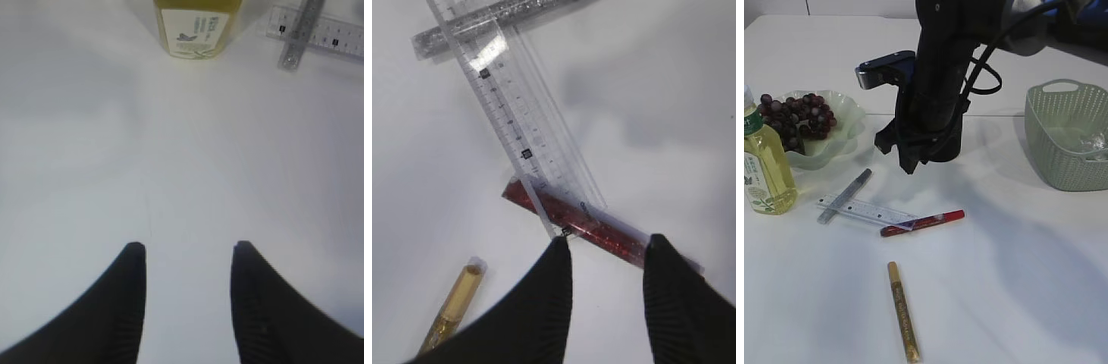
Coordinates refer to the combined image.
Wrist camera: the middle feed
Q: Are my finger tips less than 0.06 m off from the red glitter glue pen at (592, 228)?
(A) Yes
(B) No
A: B
